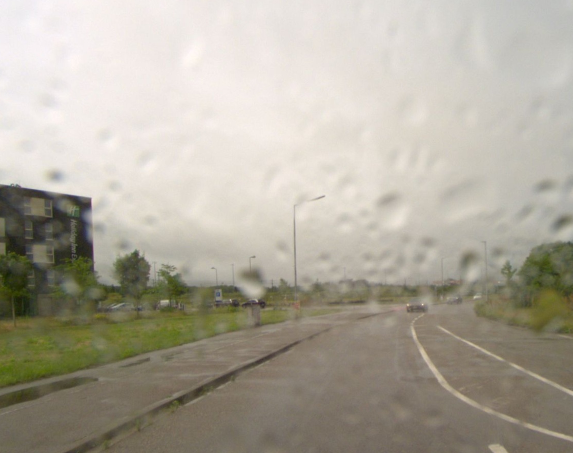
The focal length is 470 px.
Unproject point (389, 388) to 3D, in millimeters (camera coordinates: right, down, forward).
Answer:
(1973, 3043, 8322)

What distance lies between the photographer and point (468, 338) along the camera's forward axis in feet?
56.2

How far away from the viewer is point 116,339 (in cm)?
2015

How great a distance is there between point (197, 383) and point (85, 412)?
228cm

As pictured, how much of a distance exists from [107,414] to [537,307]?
32420 mm

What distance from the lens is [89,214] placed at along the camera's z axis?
232ft

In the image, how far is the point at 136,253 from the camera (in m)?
41.7

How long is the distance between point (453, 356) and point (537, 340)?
596 cm

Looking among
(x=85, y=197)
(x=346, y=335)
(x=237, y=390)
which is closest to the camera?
(x=237, y=390)

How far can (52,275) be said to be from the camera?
65998 millimetres

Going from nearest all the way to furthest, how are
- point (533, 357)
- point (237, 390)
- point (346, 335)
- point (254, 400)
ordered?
point (254, 400)
point (237, 390)
point (533, 357)
point (346, 335)

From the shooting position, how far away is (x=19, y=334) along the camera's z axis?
2705 centimetres

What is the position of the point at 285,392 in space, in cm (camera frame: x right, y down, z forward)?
(2, 296, 810)

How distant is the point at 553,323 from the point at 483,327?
3397mm

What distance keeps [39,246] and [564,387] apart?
67930 mm

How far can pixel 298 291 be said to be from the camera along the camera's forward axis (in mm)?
34322

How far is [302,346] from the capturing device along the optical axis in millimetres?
15809

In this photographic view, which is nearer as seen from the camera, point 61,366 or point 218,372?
point 218,372

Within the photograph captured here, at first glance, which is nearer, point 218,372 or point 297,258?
point 218,372

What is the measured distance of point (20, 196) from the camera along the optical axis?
6489 cm

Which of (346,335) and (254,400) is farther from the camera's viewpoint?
(346,335)

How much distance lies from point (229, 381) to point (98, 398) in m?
2.41

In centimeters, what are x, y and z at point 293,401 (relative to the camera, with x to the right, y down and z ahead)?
(14, 287, 736)
